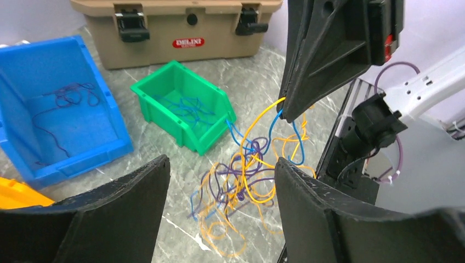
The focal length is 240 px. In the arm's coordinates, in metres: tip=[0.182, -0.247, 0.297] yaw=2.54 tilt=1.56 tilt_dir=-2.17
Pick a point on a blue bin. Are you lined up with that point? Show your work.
Blue bin: at (65, 136)
Spot straight below the gripper: (196, 255)
Error right in the image ≈ -0.264 m
Error up in the image ≈ 0.187 m
Image right, in the arm's axes = (cos(yaw), sin(yaw)) = (cos(2.54), sin(2.54)) = (-0.824, 0.566)
Image up, in the arm's axes = (-sin(yaw), cos(yaw)) = (-0.566, -0.824)
Move = error right × image right + error up × image up = -0.264 × (-0.824, 0.566) + 0.187 × (-0.566, -0.824) = (0.112, -0.304) m
New position = tip + move = (0.182, -0.247) + (0.112, -0.304) = (0.294, -0.551) m
Length of the move = √(0.112² + (-0.304)²) = 0.324 m
Lined up (within 0.02 m)? 0.324 ≥ 0.02, so no
